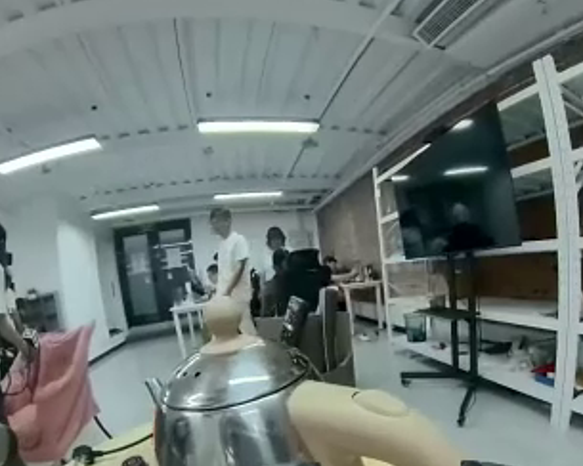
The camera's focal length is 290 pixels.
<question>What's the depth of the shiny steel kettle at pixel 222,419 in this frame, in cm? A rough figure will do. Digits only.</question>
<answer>13</answer>
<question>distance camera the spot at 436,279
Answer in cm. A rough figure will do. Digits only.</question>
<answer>224</answer>
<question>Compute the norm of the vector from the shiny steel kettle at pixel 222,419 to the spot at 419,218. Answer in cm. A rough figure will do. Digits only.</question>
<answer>206</answer>
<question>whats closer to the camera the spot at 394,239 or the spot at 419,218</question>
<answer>spot at 419,218</answer>
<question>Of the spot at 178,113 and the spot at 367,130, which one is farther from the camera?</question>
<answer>spot at 367,130</answer>
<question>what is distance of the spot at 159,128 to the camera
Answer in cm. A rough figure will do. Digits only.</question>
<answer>364</answer>
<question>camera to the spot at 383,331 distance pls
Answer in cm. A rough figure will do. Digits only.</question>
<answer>367</answer>
